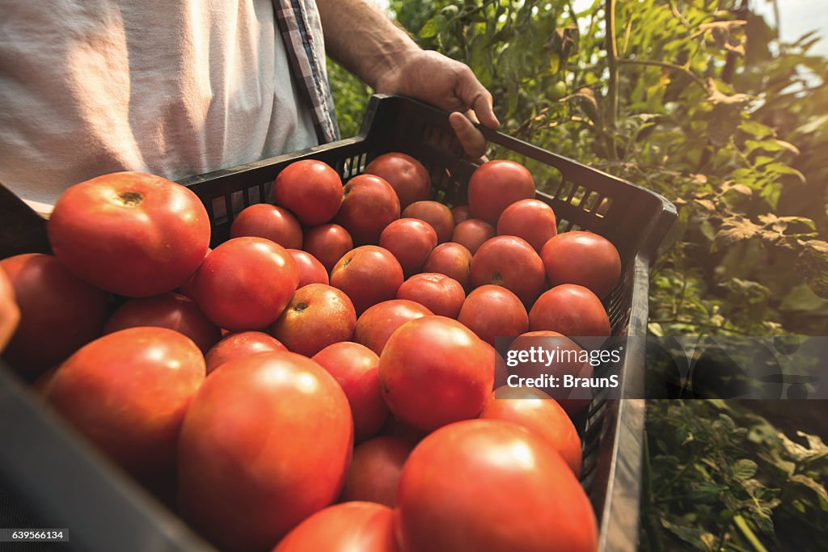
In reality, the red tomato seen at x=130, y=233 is 83mm wide.
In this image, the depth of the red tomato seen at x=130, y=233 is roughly 276mm.
